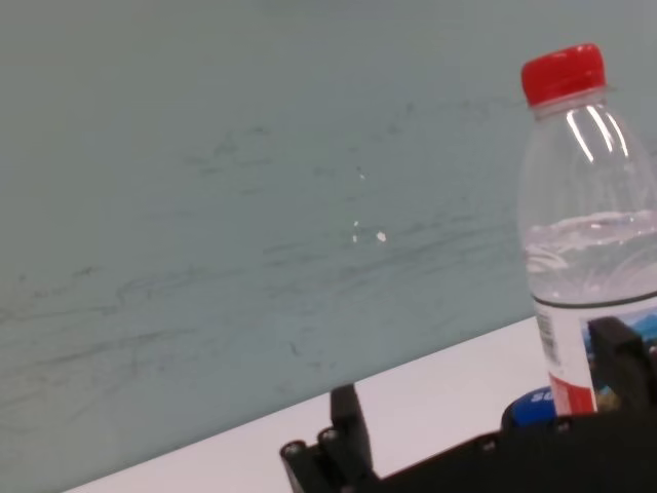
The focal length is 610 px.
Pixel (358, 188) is 17.0 cm above the table.
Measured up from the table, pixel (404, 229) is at 12.2 cm.
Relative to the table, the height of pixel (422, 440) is 0.0 cm.
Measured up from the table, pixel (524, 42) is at 26.7 cm.
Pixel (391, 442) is 0.0 cm above the table.
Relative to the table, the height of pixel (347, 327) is 4.9 cm.
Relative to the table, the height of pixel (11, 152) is 25.9 cm.
